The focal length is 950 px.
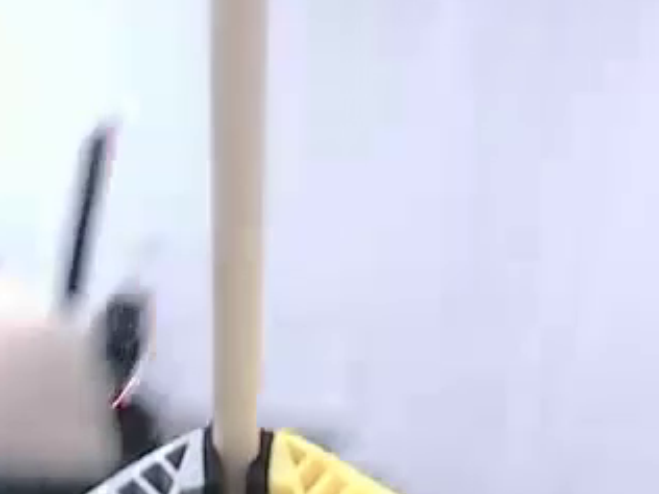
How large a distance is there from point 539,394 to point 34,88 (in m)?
1.038

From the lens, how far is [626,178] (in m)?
1.365

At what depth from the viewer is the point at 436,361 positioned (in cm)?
172.6

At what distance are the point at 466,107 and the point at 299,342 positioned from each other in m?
0.526

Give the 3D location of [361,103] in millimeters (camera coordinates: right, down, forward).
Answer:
(59, -265, 1765)

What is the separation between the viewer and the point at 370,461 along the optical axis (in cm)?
170.6

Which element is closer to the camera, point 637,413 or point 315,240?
point 637,413

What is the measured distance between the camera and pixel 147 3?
5.783 feet

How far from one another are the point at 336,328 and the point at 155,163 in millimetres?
452

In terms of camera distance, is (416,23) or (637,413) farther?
(416,23)

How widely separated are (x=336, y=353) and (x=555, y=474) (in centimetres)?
46.5

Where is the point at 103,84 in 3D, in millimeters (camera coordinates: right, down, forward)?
(-417, -300, 1744)

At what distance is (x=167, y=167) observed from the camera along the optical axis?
5.731 ft

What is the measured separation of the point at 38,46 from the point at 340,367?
2.648 feet

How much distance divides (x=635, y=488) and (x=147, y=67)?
1.102 m

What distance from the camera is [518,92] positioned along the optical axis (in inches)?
64.63

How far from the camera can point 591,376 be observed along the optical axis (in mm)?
1371

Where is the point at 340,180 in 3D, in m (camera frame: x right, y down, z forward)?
(0.021, -0.123, 1.752)

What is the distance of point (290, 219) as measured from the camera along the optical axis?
1745mm

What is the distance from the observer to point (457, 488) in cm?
165.6
